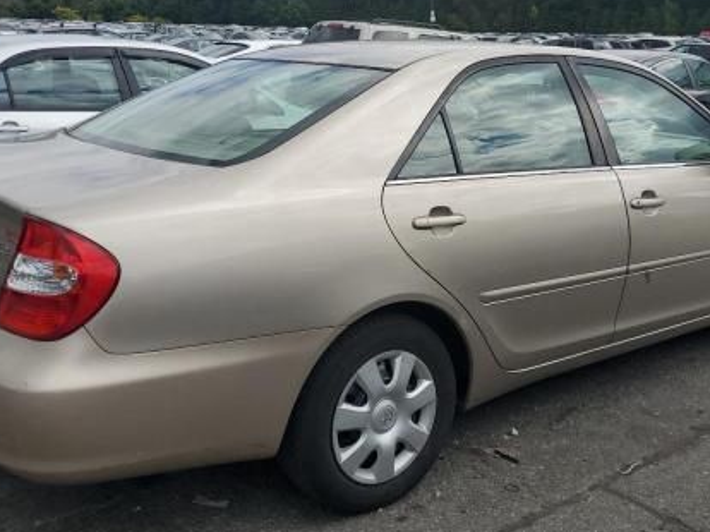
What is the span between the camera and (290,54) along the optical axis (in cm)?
395

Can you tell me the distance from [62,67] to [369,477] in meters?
3.98

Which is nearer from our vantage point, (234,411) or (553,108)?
(234,411)

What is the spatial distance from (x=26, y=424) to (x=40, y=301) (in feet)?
1.07

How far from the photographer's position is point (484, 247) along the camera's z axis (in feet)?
10.6

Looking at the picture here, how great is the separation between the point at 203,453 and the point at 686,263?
2310 millimetres

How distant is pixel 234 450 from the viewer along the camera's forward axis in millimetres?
2832

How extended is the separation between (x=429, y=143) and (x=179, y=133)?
2.96 feet

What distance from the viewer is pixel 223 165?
296cm

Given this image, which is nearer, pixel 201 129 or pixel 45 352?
pixel 45 352

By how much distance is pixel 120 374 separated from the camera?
257cm

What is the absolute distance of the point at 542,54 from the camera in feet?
12.5

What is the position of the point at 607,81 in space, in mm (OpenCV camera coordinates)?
(1087, -792, 3982)

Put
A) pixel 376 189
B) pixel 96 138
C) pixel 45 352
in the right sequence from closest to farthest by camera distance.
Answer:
1. pixel 45 352
2. pixel 376 189
3. pixel 96 138

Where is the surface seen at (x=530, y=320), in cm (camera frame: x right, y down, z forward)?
(65, 20, 347)

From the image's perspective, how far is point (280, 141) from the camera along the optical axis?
9.97 ft

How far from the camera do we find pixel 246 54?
14.2 feet

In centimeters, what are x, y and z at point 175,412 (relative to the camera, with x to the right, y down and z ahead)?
(-50, 41, 266)

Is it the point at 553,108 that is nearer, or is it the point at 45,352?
the point at 45,352

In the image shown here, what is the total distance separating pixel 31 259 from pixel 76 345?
10.9 inches

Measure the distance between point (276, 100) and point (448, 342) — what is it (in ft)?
3.50

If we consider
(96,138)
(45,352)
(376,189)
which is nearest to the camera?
(45,352)

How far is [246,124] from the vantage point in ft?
10.8
